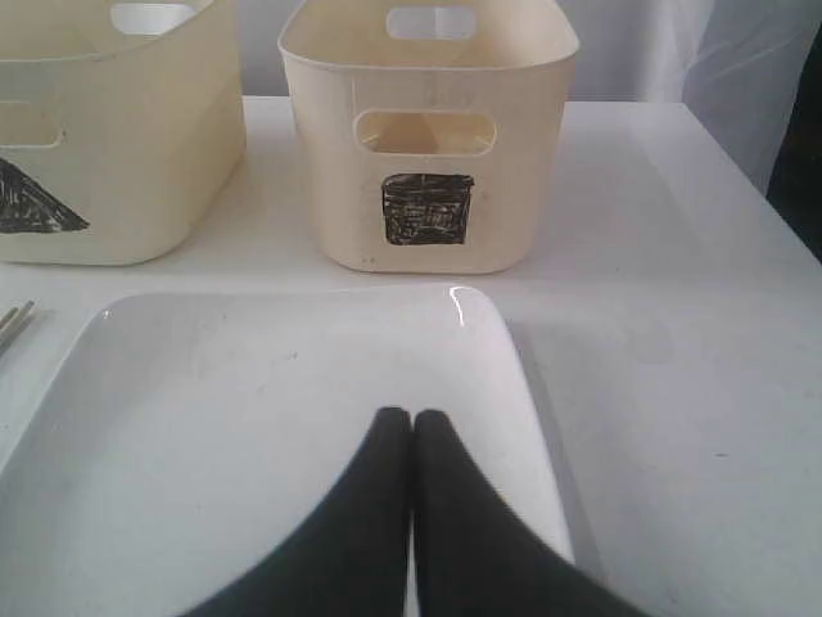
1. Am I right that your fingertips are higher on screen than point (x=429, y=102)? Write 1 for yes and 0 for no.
0
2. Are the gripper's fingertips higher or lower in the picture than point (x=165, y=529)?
higher
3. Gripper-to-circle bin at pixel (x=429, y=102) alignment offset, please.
right: 14 millimetres and up: 43 millimetres
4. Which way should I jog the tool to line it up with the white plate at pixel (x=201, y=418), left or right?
left
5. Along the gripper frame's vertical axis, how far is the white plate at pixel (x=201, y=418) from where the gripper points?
down: 117 millimetres
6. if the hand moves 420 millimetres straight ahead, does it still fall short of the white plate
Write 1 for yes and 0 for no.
0
